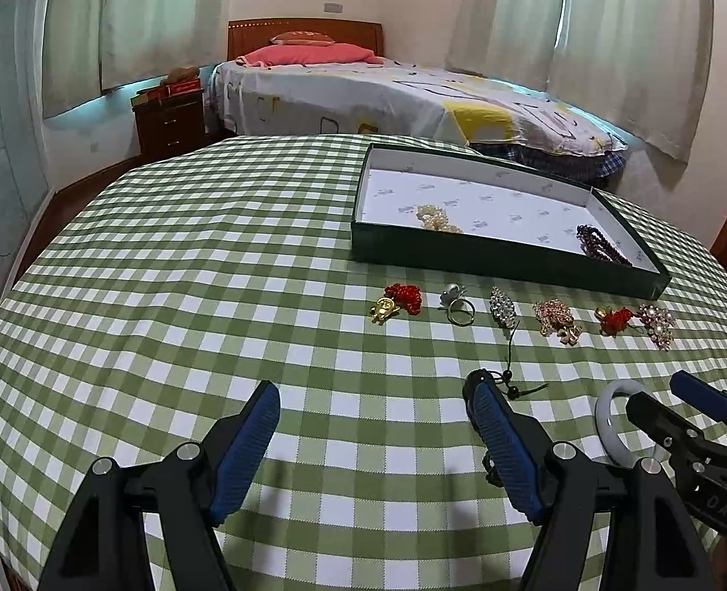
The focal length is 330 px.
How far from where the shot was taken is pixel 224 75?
1.519 metres

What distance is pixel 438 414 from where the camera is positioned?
16.2 cm

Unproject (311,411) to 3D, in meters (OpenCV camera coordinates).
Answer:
(-0.027, 0.059, 0.160)

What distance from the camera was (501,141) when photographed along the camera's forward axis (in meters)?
0.647

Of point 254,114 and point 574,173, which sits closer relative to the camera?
point 574,173

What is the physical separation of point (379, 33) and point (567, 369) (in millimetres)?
3144

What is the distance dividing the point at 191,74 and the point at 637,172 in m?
2.679

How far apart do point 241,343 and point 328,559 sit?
0.432ft

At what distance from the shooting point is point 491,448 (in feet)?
0.296

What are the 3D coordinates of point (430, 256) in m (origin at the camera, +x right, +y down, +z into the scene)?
(0.051, -0.030, 0.242)

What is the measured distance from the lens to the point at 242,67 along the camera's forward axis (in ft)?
5.032

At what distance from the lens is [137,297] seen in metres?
0.210

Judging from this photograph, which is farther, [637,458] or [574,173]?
[574,173]

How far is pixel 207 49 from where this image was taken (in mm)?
1544

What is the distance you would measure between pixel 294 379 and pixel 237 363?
36 mm

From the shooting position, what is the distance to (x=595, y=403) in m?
0.164

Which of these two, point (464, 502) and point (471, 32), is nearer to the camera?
point (464, 502)
